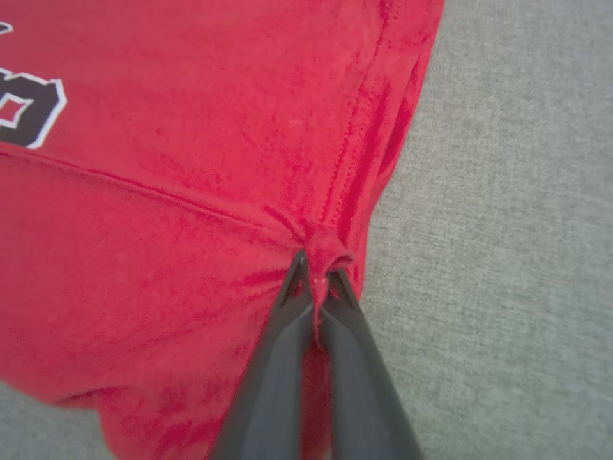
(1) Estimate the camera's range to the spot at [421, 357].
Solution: ~94 mm.
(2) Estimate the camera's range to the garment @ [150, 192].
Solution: ~114 mm.
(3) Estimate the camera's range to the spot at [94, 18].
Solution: ~160 mm.
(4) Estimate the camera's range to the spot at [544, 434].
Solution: ~85 mm.
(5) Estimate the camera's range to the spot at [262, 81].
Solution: ~130 mm.
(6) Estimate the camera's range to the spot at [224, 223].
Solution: ~107 mm.
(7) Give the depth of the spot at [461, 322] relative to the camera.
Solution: ~96 mm.
